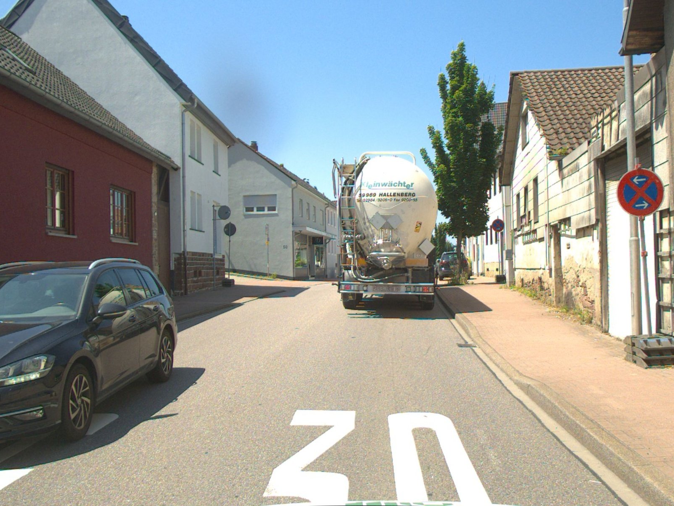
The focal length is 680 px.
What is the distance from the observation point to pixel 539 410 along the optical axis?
22.3 ft

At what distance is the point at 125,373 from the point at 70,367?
107cm

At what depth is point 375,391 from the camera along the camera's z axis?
7.57 metres

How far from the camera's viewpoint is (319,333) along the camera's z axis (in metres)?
13.0

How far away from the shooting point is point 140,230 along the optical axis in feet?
69.5

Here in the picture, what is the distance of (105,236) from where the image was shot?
18.2 meters

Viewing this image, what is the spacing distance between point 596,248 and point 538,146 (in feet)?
21.7

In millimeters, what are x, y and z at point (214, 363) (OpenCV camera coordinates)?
(-1751, 1501, 9818)

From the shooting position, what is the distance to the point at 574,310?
1438cm

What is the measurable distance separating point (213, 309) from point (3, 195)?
7.72 m

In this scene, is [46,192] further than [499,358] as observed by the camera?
Yes

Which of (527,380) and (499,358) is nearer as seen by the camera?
(527,380)

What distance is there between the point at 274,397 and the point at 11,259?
840cm

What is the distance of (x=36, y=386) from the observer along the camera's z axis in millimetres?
5541

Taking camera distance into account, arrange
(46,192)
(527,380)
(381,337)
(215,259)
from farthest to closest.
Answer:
(215,259) > (46,192) > (381,337) > (527,380)

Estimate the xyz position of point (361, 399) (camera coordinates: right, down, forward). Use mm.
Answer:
(260, 1501, 7329)

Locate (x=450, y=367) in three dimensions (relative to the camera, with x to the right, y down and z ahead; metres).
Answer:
(1.57, 1.50, 9.33)

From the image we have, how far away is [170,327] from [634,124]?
6.56 m

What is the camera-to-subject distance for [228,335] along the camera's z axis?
529 inches

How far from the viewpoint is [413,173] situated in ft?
53.1

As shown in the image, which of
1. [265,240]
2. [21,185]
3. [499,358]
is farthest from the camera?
[265,240]

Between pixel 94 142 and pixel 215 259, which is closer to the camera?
pixel 94 142

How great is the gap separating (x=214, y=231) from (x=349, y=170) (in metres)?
15.3
